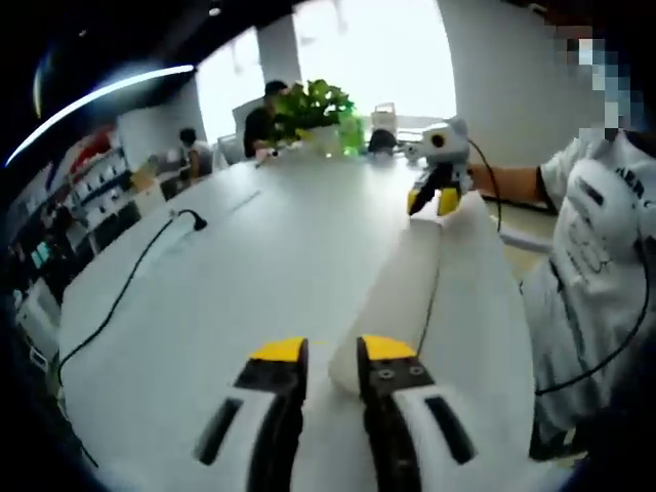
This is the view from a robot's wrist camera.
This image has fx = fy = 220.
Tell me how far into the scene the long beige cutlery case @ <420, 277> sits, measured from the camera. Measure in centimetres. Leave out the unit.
21.2
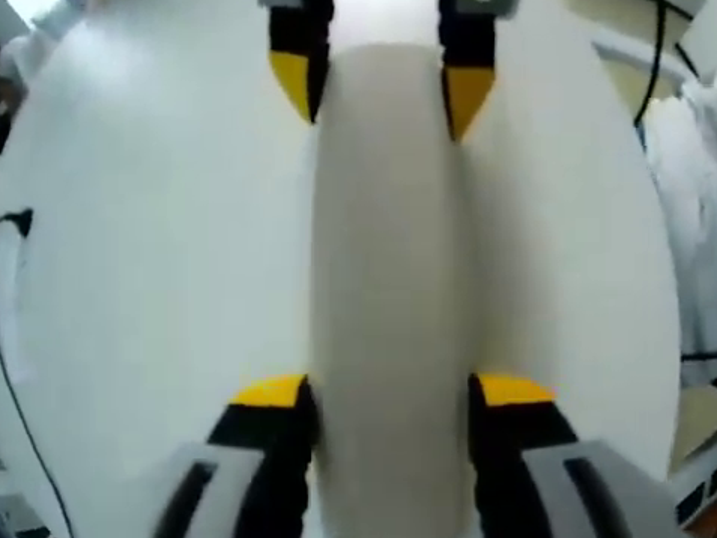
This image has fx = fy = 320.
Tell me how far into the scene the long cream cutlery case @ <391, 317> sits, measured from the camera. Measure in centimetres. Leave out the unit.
10.1
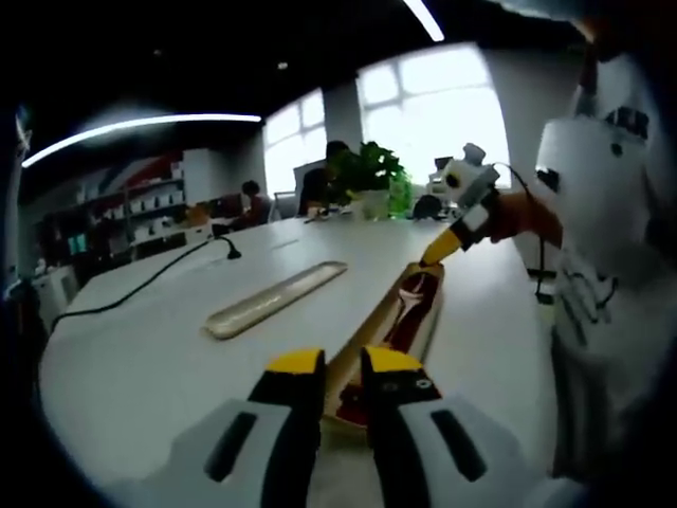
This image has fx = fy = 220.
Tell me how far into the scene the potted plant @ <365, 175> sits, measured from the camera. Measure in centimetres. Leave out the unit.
96.8
